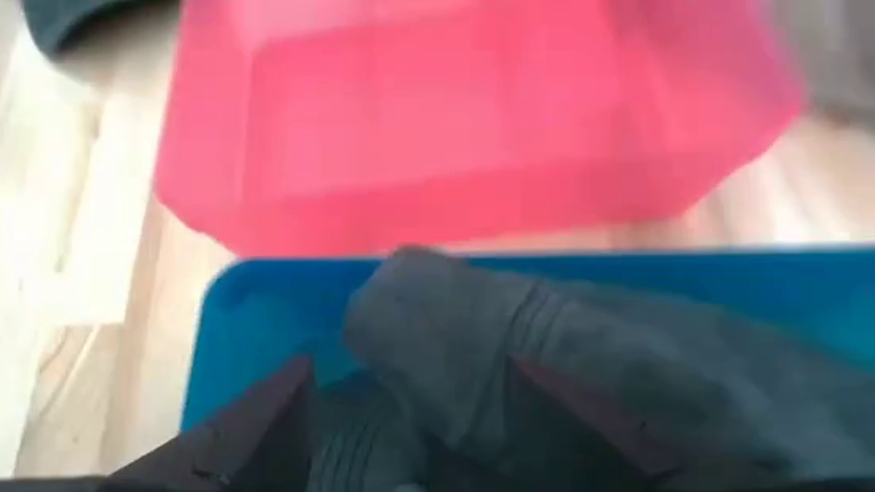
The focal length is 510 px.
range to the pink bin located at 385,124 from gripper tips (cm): 22.0
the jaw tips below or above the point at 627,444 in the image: above
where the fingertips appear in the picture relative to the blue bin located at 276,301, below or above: below
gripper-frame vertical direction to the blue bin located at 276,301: down
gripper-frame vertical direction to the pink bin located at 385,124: up
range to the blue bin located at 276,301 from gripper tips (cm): 12.2
